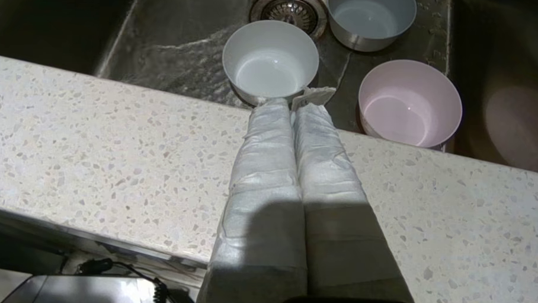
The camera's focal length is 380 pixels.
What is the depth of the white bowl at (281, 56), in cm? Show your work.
Real size: about 12.8 cm
Endpoints: (224, 70), (317, 49)
Size in the image = sqrt((317 - 224)^2 + (70 - 49)^2) = 95 px
Distance from the camera = focal length * real size / size in the image = 380 * 12.8 / 95 = 51.2 cm
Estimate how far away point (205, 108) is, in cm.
23.8
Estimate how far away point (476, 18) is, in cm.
50.2
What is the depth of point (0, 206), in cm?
21.7
